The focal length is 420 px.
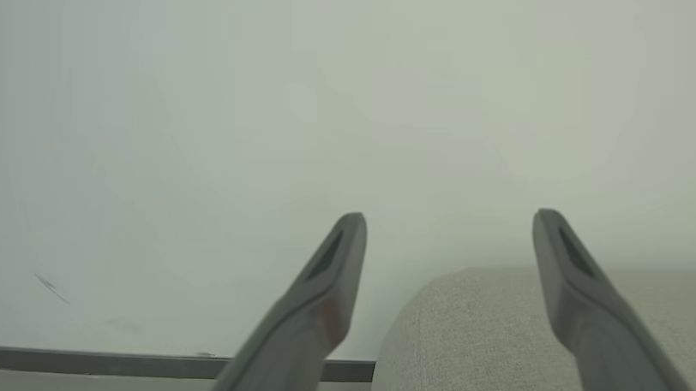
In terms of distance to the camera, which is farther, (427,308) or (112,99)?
(112,99)

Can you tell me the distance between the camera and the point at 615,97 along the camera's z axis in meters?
0.392

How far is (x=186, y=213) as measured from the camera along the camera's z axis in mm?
536

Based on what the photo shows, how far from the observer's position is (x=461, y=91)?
41.5cm

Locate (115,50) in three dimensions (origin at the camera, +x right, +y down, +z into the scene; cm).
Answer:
(-21.7, -13.8, 45.1)

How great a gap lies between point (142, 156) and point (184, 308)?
8.68 inches

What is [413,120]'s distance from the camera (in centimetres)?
43.8

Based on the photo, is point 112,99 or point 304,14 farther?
point 112,99

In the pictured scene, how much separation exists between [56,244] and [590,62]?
64.4 centimetres

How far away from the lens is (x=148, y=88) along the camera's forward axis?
0.466 m

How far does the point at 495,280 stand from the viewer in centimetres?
36.4

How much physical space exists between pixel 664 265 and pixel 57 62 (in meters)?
0.711

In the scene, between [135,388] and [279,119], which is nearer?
[279,119]

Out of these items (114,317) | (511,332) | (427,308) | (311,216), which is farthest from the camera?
(114,317)

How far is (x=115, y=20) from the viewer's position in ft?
1.434

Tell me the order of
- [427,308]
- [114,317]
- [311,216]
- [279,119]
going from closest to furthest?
[427,308] < [279,119] < [311,216] < [114,317]

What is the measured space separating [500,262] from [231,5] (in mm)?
401

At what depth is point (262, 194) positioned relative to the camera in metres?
0.508

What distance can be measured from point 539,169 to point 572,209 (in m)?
0.068

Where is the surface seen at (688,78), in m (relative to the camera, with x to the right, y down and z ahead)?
(0.333, -0.117, 0.368)

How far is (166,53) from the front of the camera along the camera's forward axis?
1.459 feet

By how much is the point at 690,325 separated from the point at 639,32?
26.5cm

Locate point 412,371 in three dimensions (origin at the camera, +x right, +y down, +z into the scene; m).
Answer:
(0.047, 0.126, 0.298)
